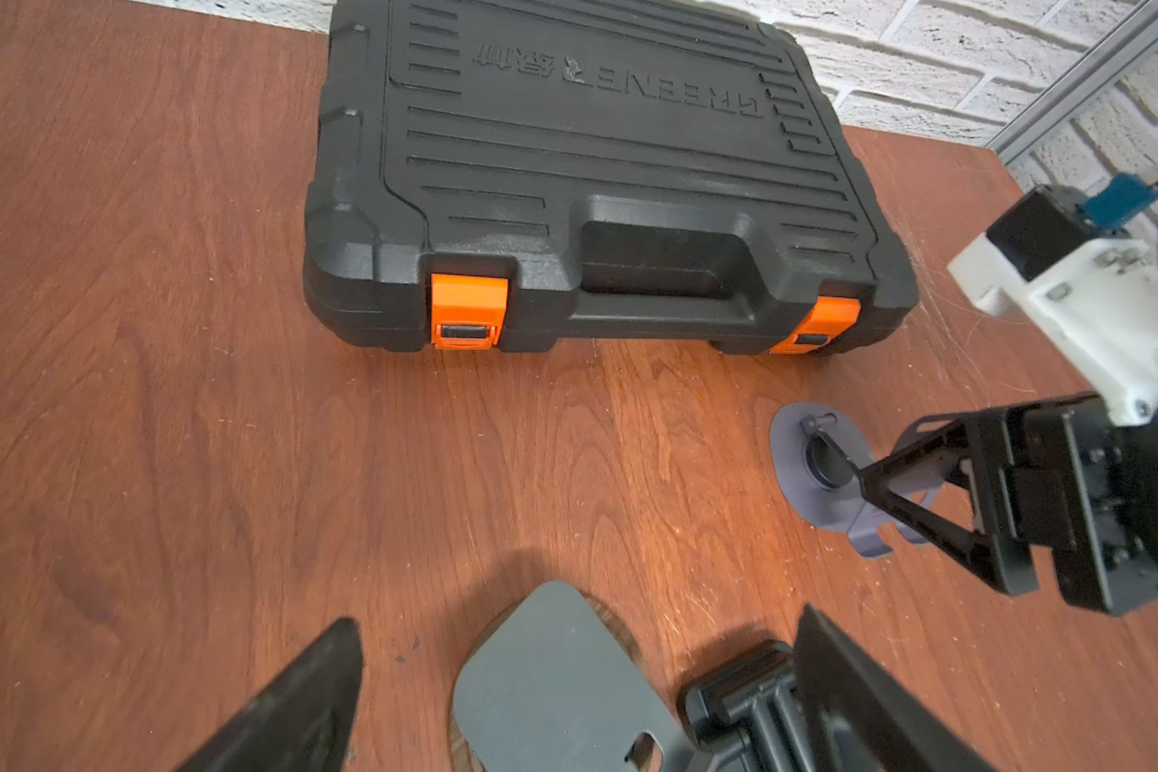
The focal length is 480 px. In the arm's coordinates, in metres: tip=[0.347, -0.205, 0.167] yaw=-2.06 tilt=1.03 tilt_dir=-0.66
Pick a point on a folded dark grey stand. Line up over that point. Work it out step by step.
Folded dark grey stand: pixel (544, 680)
Where the gripper would land: (499, 646)
Error right in the image ≈ 0.020 m
Error up in the image ≈ -0.012 m
Image right, in the arm's axes = (cos(yaw), sin(yaw)) = (cos(-2.06), sin(-2.06)) = (-0.470, -0.883)
Image up, in the arm's axes = (-sin(yaw), cos(yaw)) = (0.883, -0.470)
Move = error right · image right + error up · image up = 0.020 · (-0.470, -0.883) + (-0.012) · (0.883, -0.470) = (-0.020, -0.012) m
Goal = tip + move = (0.347, -0.205) + (-0.020, -0.012) = (0.327, -0.217) m
Distance to move = √((-0.020)² + (-0.012)²) = 0.023 m
Lined up before the move (within 0.02 m)? 0.023 ≥ 0.02, so no
